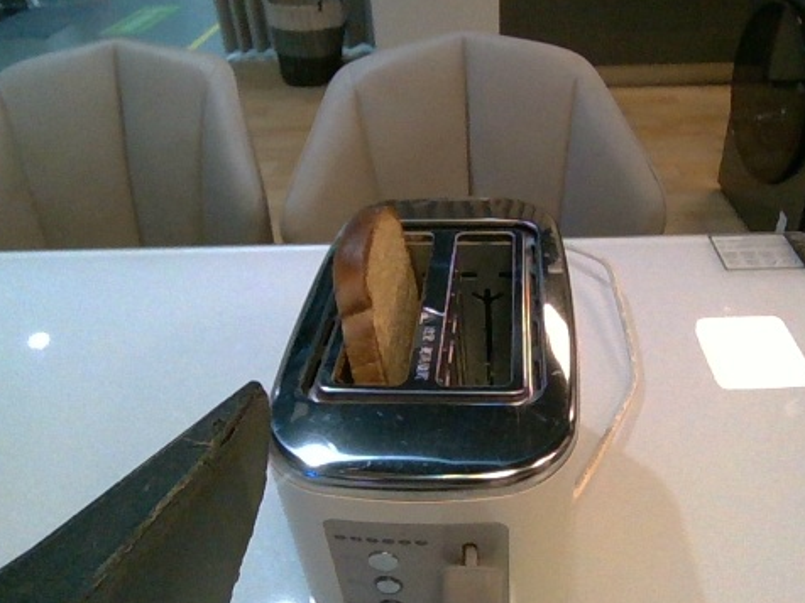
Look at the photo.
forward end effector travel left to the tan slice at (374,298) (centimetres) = 22
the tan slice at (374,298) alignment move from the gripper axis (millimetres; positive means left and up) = (+69, -124)
